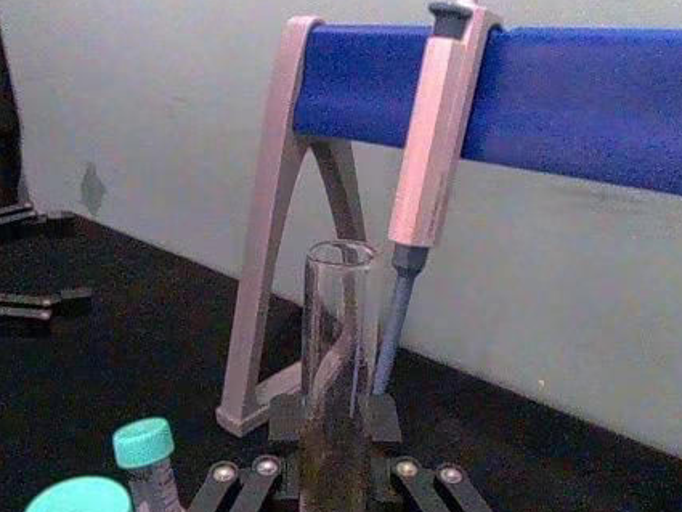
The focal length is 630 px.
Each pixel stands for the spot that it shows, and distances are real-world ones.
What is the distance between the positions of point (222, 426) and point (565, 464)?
0.225 m

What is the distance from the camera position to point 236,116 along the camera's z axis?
609 mm

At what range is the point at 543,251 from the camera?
17.53 inches

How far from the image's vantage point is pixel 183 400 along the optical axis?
46.8 centimetres

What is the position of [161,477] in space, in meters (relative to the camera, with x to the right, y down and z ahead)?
(-0.068, 0.083, 0.239)

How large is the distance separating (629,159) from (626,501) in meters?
0.218

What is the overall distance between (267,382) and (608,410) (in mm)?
239

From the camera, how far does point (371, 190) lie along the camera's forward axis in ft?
1.735

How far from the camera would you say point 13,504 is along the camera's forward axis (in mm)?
368

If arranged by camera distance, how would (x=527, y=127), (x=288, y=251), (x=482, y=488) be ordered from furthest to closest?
(x=288, y=251) > (x=482, y=488) > (x=527, y=127)

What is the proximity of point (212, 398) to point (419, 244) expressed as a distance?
0.773 ft

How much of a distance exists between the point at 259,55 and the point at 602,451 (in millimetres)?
418

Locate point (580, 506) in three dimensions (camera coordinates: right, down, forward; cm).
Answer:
(13.7, 14.4, 38.2)

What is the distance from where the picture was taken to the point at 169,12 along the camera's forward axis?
24.71 inches

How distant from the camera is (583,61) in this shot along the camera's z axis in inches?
11.20

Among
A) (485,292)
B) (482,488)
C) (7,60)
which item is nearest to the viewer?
(482,488)

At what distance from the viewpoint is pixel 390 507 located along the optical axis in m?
0.137

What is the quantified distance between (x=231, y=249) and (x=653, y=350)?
410 mm

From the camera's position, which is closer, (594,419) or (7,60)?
(594,419)

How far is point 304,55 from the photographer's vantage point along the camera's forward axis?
0.386 meters

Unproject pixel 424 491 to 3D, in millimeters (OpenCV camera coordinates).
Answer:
(17, 48, 133)

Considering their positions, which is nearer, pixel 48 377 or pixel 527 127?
pixel 527 127

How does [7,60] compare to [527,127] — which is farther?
[7,60]
